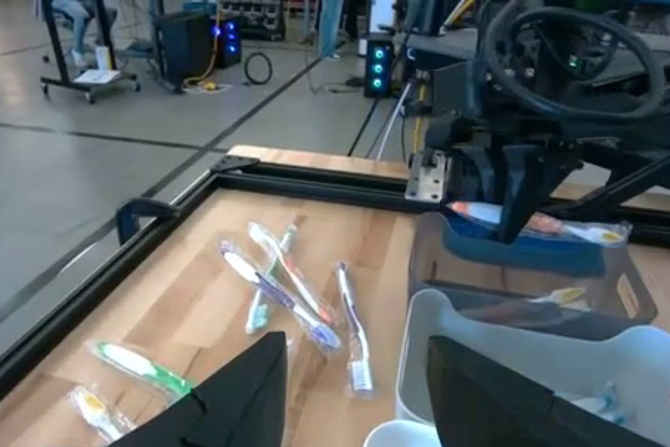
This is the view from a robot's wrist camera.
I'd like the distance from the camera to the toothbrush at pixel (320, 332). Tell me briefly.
Approximately 451mm.

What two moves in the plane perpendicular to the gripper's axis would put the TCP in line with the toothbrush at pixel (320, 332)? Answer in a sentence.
Move the gripper 5mm to the left and 154mm down.

